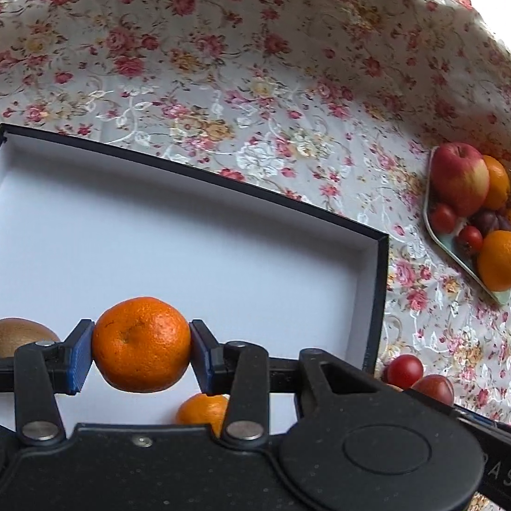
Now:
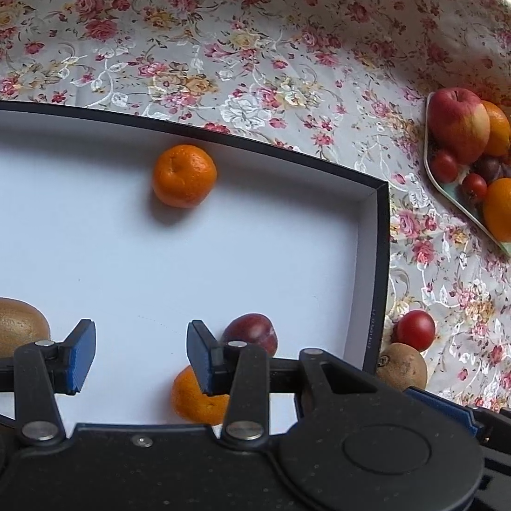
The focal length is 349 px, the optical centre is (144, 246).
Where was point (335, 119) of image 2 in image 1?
[343, 171]
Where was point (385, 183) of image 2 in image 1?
[386, 236]
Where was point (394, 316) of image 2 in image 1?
[385, 359]
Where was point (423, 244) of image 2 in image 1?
[417, 292]
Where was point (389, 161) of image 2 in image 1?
[390, 213]
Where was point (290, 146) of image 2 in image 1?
[299, 195]
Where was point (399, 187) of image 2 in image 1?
[398, 238]
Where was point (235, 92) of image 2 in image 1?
[251, 140]
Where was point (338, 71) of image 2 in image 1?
[349, 123]
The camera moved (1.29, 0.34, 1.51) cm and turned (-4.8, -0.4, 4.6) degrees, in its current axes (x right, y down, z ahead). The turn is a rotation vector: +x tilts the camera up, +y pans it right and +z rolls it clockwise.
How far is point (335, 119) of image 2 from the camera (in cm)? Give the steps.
In image 1: (343, 171)
Lens distortion: too large to triangulate
Estimated depth ≈ 26.8 cm
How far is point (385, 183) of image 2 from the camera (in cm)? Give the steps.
In image 1: (386, 236)
Lens distortion: too large to triangulate
Estimated depth ≈ 20.2 cm
